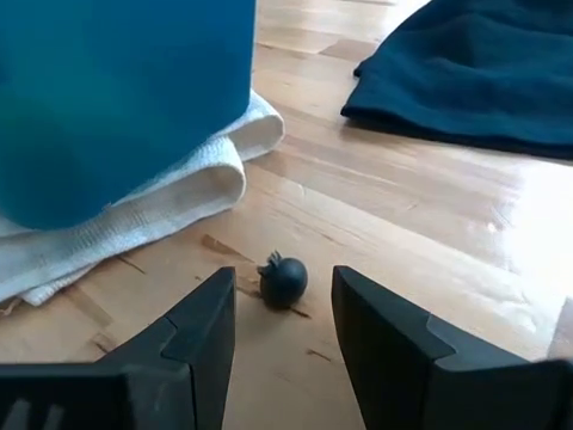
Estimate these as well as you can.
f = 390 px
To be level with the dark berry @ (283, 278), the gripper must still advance 0.5 centimeters.
